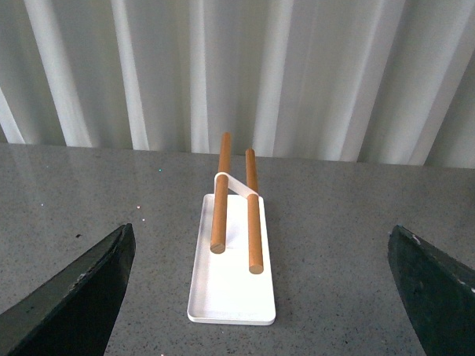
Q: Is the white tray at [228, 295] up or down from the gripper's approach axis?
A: down
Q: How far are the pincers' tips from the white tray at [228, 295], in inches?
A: approx 12.6 inches
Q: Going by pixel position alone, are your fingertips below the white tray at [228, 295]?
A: no
